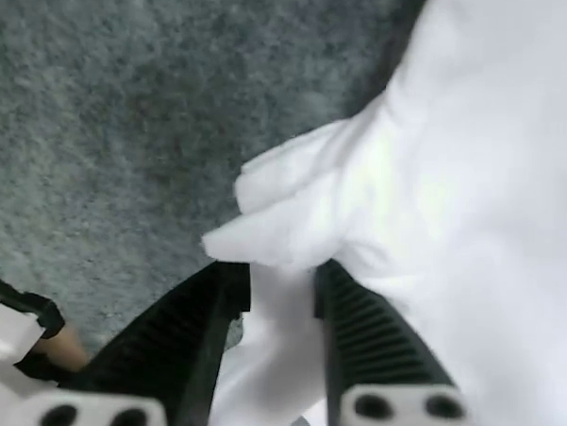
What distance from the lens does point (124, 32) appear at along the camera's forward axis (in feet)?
0.296

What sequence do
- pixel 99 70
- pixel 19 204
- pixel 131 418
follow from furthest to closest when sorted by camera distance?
pixel 19 204 > pixel 99 70 > pixel 131 418

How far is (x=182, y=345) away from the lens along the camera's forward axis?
93 millimetres

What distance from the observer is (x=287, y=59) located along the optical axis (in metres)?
0.087

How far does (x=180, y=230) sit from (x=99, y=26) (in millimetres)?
55

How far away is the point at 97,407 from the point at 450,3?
0.301 ft

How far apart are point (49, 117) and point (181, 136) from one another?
35 millimetres

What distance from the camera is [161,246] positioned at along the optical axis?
0.413 feet

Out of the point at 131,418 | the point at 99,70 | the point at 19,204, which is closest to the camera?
the point at 131,418

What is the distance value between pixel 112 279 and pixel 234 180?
6.3 cm

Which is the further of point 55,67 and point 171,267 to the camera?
point 171,267

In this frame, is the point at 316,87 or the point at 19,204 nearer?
the point at 316,87

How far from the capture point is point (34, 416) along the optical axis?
0.233ft

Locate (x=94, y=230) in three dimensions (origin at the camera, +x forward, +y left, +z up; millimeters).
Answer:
(128, 57, -5)

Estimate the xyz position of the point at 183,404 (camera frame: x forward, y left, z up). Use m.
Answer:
(0.080, 0.019, -0.036)

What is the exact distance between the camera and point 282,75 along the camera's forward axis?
0.290 ft

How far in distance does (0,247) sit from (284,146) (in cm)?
10.8

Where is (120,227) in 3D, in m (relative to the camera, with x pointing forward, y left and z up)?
(0.125, 0.048, -0.004)

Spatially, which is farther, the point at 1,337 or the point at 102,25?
the point at 1,337

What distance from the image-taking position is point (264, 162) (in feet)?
0.333

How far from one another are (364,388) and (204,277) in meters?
0.054

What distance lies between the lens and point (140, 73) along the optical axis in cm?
9.5

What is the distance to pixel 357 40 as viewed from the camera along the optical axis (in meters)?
0.082
